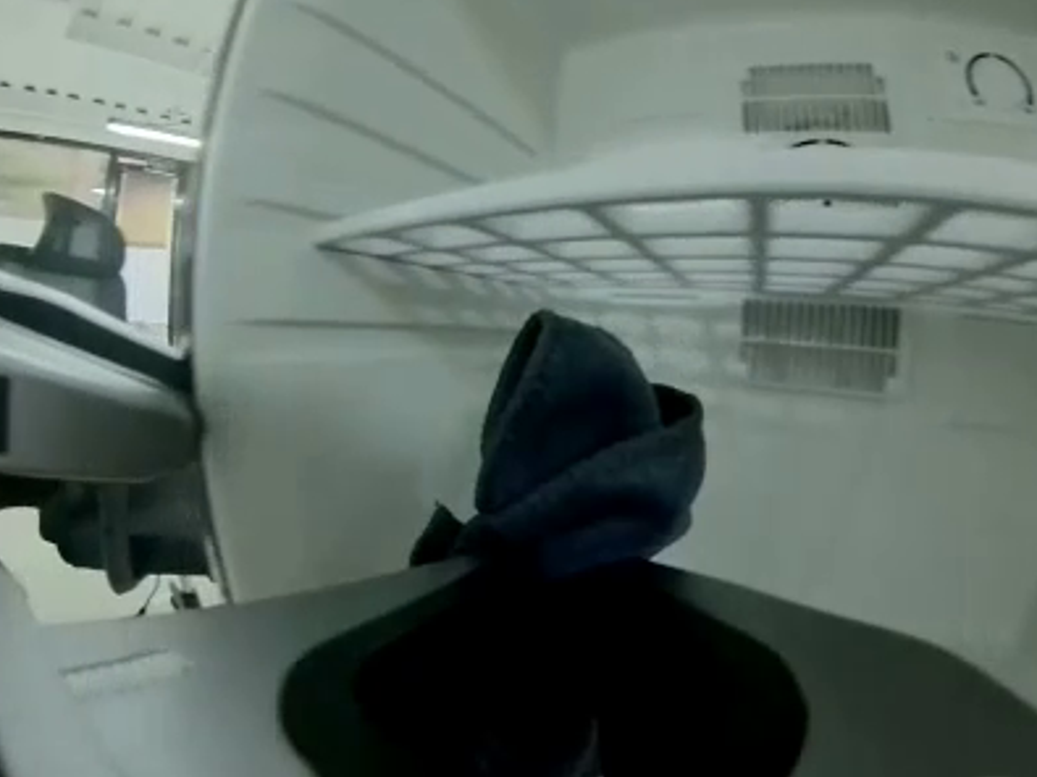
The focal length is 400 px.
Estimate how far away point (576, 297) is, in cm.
26.6
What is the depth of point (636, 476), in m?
0.09
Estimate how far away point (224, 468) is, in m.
0.11
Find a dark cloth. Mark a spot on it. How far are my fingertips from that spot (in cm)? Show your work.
Where the fingertips would meet: at (531, 545), depth ≈ 10.7 cm
Dark cloth: at (586, 444), depth ≈ 9.6 cm
Forward = object depth − fingertip depth = 9.6 − 10.7 = -1.1 cm
Right of the fingertips ≈ 1.4 cm
Down from the fingertips ≈ -3.2 cm
Distance = √(forward² + right² + down²) = √((-1.1)² + 1.4² + (-3.2)²) = 3.7 cm
